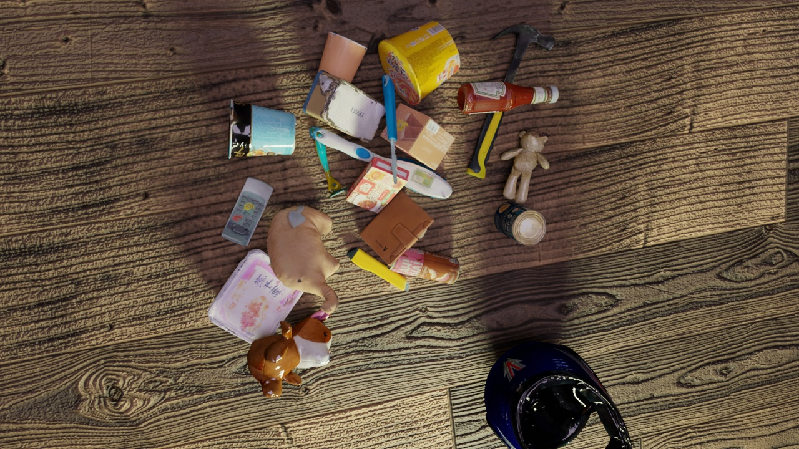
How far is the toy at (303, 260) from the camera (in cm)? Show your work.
Edge pixels: (307, 206), (324, 312)
Actual size across the line of sight ~ 20.8 cm
Size in the image = sqrt((324 - 307)**2 + (312 - 206)**2) = 107 px
Focal length ~ 570 px
Depth = focal length * actual size / size in the image = 570 * 20.8 / 107 = 110.8 cm
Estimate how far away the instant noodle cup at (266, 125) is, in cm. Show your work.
Edge pixels: (229, 128), (295, 128)
Actual size across the line of sight ~ 12.4 cm
Size in the image = 295 - 229 = 66 px
Depth = focal length * actual size / size in the image = 570 * 12.4 / 66 = 107.1 cm
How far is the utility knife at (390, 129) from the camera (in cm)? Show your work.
Edge pixels: (386, 74), (396, 183)
Actual size across the line of sight ~ 20.6 cm
Size in the image = sqrt((396 - 386)**2 + (183 - 74)**2) = 109 px
Depth = focal length * actual size / size in the image = 570 * 20.6 / 109 = 107.7 cm
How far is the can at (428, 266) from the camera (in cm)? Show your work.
Edge pixels: (393, 261), (458, 274)
Actual size across the line of sight ~ 14.0 cm
Size in the image = sqrt((458 - 393)**2 + (274 - 261)**2) = 66 px
Depth = focal length * actual size / size in the image = 570 * 14.0 / 66 = 120.9 cm
